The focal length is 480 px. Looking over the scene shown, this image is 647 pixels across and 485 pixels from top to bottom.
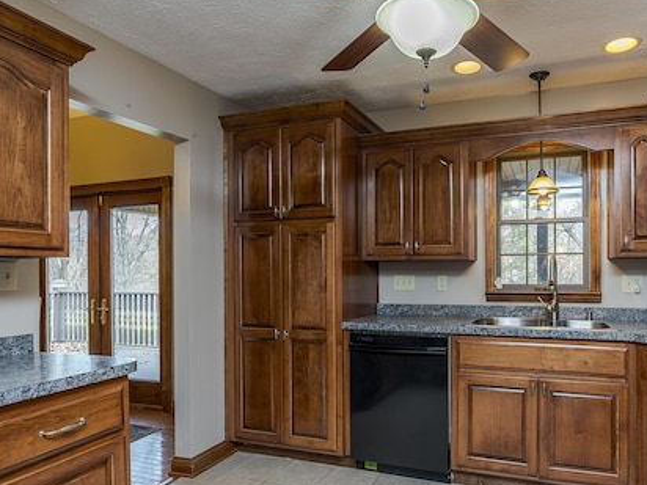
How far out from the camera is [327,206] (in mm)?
3110

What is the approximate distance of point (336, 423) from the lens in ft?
9.85

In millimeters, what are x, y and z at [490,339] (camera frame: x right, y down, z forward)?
(973, 565, 2617)

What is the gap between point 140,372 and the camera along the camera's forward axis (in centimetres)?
463

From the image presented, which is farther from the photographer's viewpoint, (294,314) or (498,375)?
(294,314)

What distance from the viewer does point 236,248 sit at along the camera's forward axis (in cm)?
343

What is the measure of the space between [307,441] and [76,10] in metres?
2.67

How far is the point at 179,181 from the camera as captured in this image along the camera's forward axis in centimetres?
326

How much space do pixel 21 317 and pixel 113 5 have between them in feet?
4.83

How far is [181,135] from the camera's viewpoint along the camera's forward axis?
10.4ft

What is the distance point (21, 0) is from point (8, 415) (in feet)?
5.97

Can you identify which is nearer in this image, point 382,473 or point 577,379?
point 577,379

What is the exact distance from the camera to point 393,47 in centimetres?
265

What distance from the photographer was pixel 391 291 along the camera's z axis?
357 cm

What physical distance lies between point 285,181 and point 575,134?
73.4 inches

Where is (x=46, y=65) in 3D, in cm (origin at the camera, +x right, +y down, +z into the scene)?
(-103, -66, 202)

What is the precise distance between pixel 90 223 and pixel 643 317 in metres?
4.69

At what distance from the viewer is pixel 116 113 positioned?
9.01 ft

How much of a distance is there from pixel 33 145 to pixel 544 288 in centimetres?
288

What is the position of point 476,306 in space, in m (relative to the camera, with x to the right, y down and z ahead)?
(1.10, 0.46, 3.26)

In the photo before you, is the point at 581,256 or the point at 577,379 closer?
the point at 577,379
